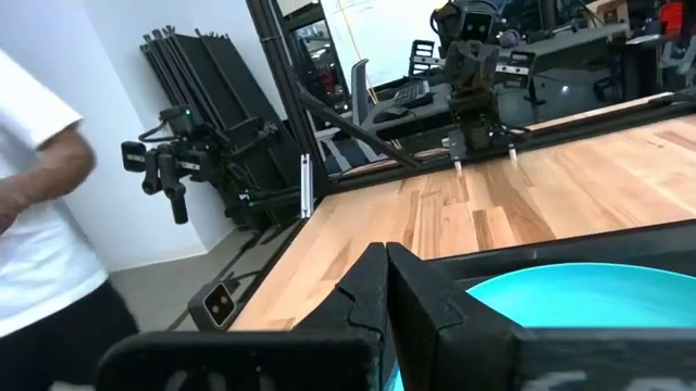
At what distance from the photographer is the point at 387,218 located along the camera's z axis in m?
0.611

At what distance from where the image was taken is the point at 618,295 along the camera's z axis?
277 millimetres

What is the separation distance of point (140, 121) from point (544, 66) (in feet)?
9.252

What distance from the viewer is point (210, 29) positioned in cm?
334.8

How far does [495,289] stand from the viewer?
0.311 m

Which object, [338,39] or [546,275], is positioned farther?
[338,39]

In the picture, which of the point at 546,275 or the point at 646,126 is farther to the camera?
the point at 646,126

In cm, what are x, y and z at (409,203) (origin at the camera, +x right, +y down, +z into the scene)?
(9.9, 1.4, 64.3)

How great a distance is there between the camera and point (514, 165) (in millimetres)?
658

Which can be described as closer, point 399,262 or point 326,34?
point 399,262

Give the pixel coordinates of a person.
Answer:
(45,217)

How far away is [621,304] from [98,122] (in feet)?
11.279

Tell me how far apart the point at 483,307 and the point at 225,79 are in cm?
334.1

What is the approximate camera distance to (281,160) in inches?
132.40

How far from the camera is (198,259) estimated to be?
316.1 cm

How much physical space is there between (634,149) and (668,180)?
0.133m

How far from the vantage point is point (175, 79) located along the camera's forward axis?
9.045ft

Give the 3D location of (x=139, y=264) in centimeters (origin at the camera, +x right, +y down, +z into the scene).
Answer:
(-205.3, 65.5, 334.3)
